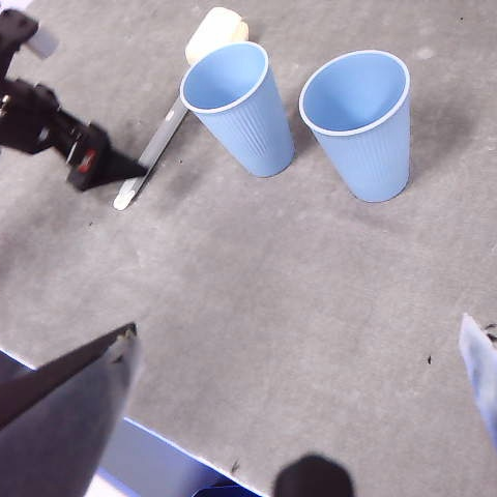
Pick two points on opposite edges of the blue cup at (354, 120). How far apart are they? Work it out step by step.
Physical size ≈ 11.4 cm
Endpoints: (354, 52), (354, 194)
Apparent size = 194 − 52 = 142 px
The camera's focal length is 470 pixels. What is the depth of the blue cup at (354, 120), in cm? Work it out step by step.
Depth = focal length × physical size ÷ apparent size = 470 × 11.4 ÷ 142 = 37.7 cm
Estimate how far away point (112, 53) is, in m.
0.680
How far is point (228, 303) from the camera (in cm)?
41.5
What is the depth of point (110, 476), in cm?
38.1
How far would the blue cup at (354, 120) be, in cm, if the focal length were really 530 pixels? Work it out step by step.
Depth = focal length × physical size ÷ apparent size = 530 × 11.4 ÷ 142 = 42.5 cm
